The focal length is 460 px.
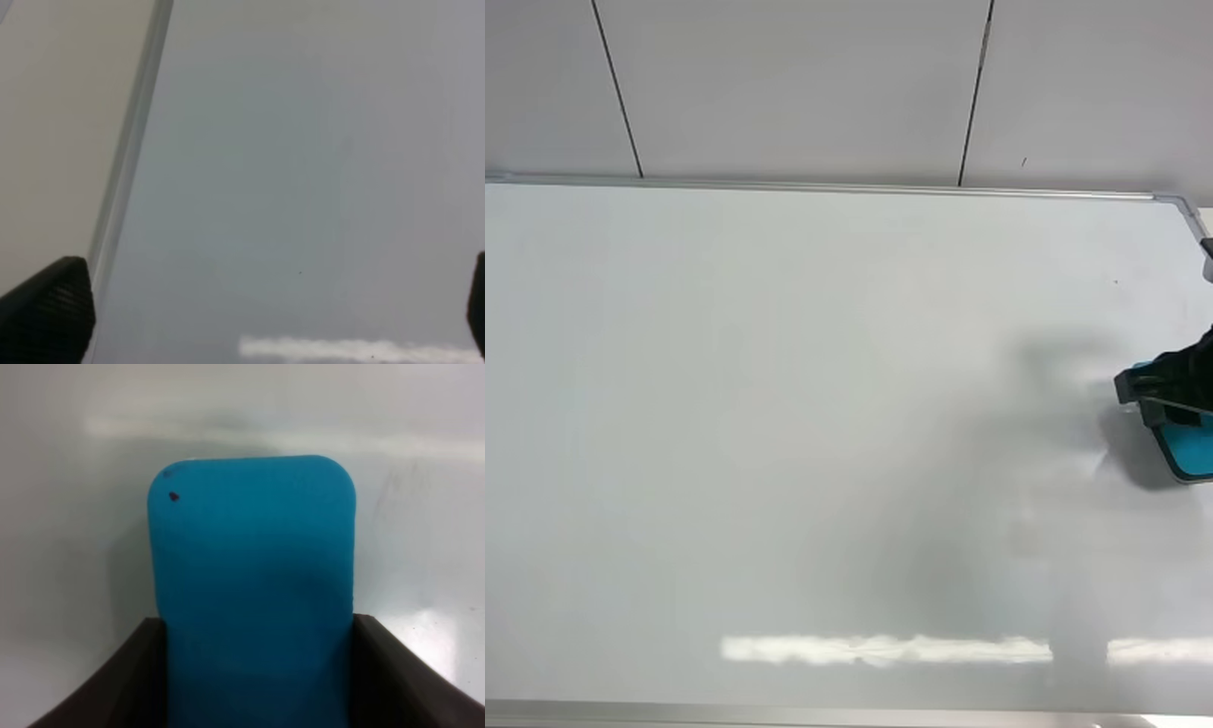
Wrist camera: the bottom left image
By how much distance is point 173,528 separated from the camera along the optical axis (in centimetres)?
12.2

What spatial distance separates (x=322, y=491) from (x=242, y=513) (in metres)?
0.02

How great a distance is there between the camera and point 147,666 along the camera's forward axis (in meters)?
0.10

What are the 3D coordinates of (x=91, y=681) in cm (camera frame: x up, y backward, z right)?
(-2.5, -8.7, -2.9)

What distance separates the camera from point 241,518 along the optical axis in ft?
0.40

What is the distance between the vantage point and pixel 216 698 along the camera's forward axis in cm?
12.7

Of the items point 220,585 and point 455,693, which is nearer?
point 455,693

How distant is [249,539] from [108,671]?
0.05 metres

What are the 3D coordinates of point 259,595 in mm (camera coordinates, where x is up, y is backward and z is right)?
(-13, -124, 4)

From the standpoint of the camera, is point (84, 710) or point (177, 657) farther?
point (177, 657)

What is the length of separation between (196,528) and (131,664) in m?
0.04

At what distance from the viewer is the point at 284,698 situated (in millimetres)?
127

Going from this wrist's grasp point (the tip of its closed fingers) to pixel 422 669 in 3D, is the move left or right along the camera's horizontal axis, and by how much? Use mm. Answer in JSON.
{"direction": "right", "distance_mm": 33}

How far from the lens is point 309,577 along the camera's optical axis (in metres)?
0.12

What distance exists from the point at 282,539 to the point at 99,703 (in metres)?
0.06

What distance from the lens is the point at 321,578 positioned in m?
0.12

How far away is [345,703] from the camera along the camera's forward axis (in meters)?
0.13

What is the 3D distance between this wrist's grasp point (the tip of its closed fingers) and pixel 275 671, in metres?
0.01

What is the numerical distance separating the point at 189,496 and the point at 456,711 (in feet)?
0.25

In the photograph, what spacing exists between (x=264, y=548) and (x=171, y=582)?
26 millimetres

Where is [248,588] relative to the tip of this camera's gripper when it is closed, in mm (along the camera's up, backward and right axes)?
(19, -3, -1)

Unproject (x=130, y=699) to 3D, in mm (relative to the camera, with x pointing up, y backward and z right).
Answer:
(-28, -86, -21)

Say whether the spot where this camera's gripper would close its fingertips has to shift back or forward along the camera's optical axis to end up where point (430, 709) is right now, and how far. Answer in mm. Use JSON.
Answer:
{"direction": "back", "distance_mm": 41}

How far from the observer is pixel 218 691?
127 mm

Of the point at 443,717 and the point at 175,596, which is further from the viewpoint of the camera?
the point at 175,596
